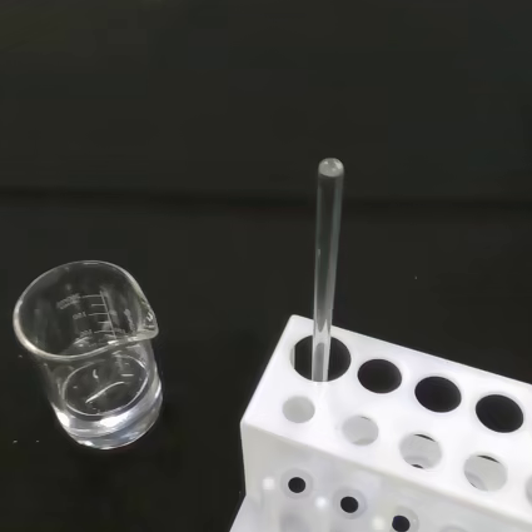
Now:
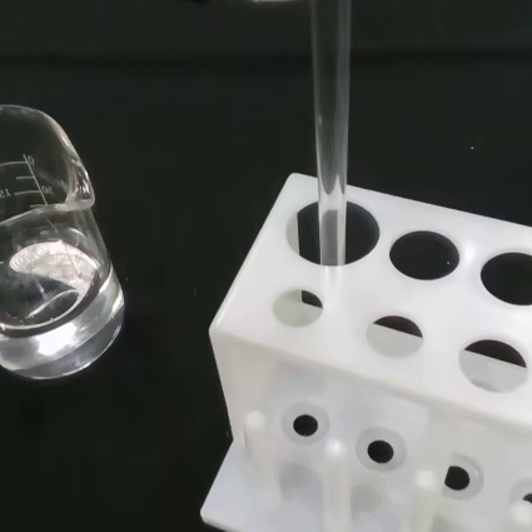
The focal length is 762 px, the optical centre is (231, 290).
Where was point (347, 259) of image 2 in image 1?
[329, 377]
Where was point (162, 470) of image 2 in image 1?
[194, 516]
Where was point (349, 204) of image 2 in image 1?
[332, 339]
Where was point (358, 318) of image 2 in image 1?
[337, 418]
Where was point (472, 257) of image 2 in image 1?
[410, 379]
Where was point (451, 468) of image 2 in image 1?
[396, 517]
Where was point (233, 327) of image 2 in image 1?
[256, 422]
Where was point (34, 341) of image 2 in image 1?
[103, 421]
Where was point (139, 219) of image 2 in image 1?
[170, 325]
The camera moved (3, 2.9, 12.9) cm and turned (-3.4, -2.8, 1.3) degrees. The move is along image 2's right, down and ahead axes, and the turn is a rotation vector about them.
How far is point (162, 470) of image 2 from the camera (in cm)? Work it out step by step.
Same point in image 1: (194, 516)
Lens distortion: small
With the camera's turn undone = (194, 516) rotated by (3.4, 2.8, -1.3) degrees = (236, 468)
Parallax in x = 236 - 162 = 74 px
Pixels from centre = 236 - 231 = 5 px
Depth = (focal length × move right - pixels from centre × move ahead) / parallax = (762 × 3 - 5 × 12.9) / 74 = (2286 - 64.5) / 74 = 2221.5 / 74 = 30.0 cm
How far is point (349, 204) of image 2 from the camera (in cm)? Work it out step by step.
Same point in image 1: (332, 339)
Lens distortion: small
With the camera's turn undone = (332, 339) rotated by (3.4, 2.8, -1.3) degrees = (371, 291)
Parallax in y = 291 - 204 = 87 px
Pixels from centre = 291 - 290 = 1 px
Depth = (focal length × move down - pixels from centre × move ahead) / parallax = (762 × 2.9 - 1 × 12.9) / 87 = (2209.8 - 12.9) / 87 = 2196.9 / 87 = 25.3 cm
